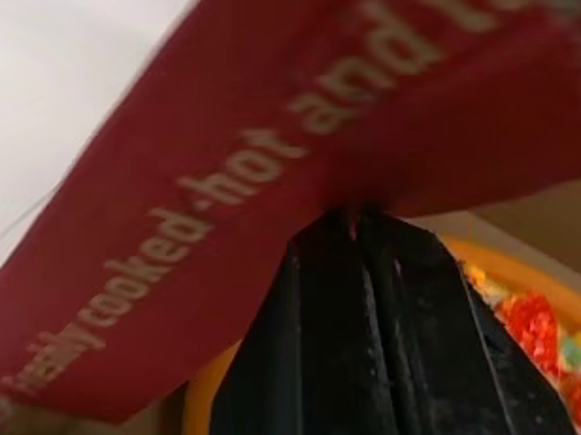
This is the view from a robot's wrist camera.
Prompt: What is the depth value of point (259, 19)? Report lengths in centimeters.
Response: Approximately 7.5 centimeters

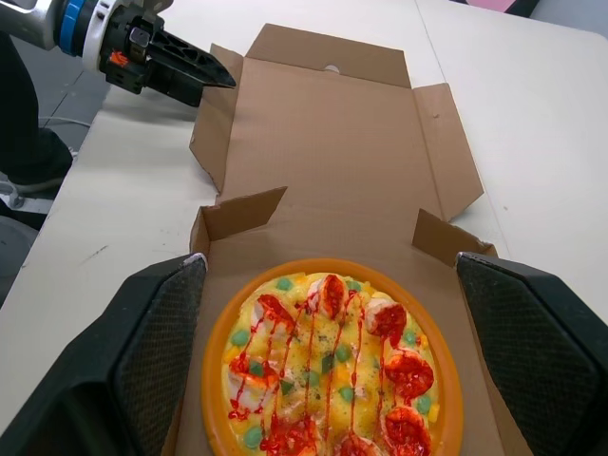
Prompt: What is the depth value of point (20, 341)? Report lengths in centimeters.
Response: Approximately 22.7 centimeters

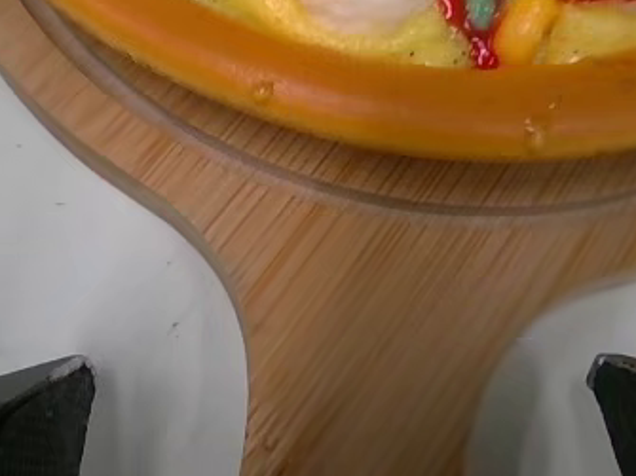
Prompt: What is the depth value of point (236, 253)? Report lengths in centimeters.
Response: Approximately 10.8 centimeters

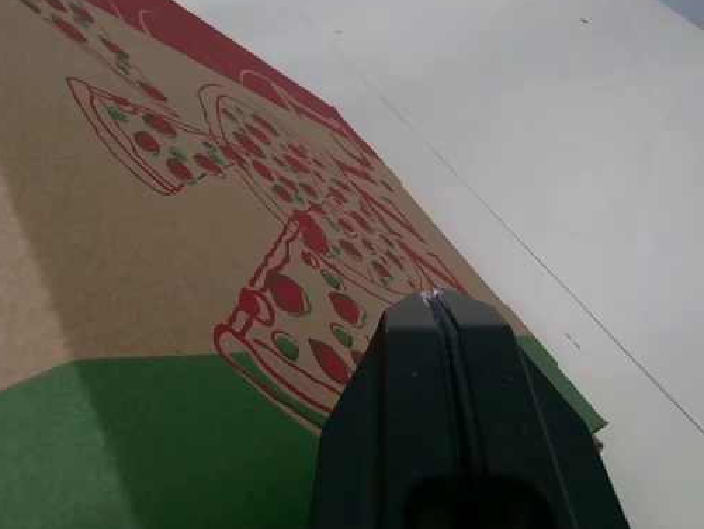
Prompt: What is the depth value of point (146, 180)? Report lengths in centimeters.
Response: Approximately 10.5 centimeters

